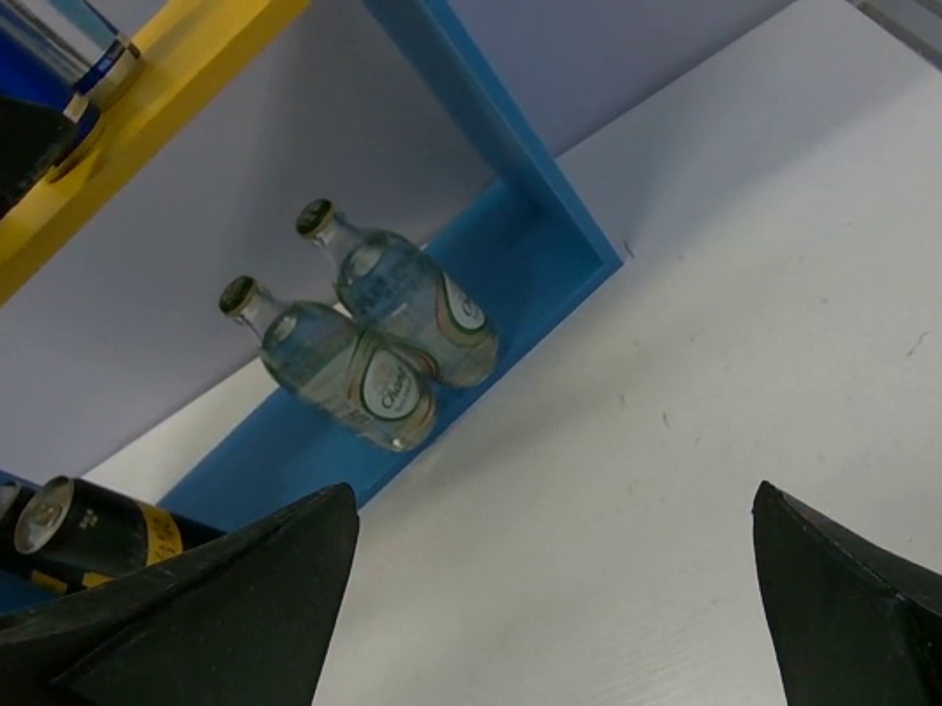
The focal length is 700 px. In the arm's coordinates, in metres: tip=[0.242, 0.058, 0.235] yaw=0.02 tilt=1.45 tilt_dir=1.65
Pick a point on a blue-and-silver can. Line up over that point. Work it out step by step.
Blue-and-silver can: pixel (66, 34)
Spot straight below the gripper: (813, 693)
Error right in the image ≈ -0.270 m
Error up in the image ≈ 0.308 m
Image right, in the arm's axes = (cos(yaw), sin(yaw)) = (cos(0.02), sin(0.02)) = (1.000, 0.020)
Image up, in the arm's axes = (-sin(yaw), cos(yaw)) = (-0.020, 1.000)
Move = error right × image right + error up × image up = -0.270 × (1.000, 0.020) + 0.308 × (-0.020, 1.000) = (-0.276, 0.303) m
Goal = tip + move = (0.242, 0.058) + (-0.276, 0.303) = (-0.034, 0.361) m
Length of the move = √((-0.276)² + 0.303²) = 0.410 m
Already lined up (within 0.02 m)? 0.410 ≥ 0.02, so no
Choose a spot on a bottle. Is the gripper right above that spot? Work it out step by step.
Bottle: pixel (395, 291)
Spot straight below the gripper: (813, 693)
Error right in the image ≈ -0.193 m
Error up in the image ≈ 0.240 m
Image right, in the arm's axes = (cos(yaw), sin(yaw)) = (cos(0.02), sin(0.02)) = (1.000, 0.020)
Image up, in the arm's axes = (-sin(yaw), cos(yaw)) = (-0.020, 1.000)
Move = error right × image right + error up × image up = -0.193 × (1.000, 0.020) + 0.240 × (-0.020, 1.000) = (-0.198, 0.236) m
Goal = tip + move = (0.242, 0.058) + (-0.198, 0.236) = (0.044, 0.294) m
Length of the move = √((-0.198)² + 0.236²) = 0.308 m
Lined up (within 0.02 m)? 0.308 ≥ 0.02, so no
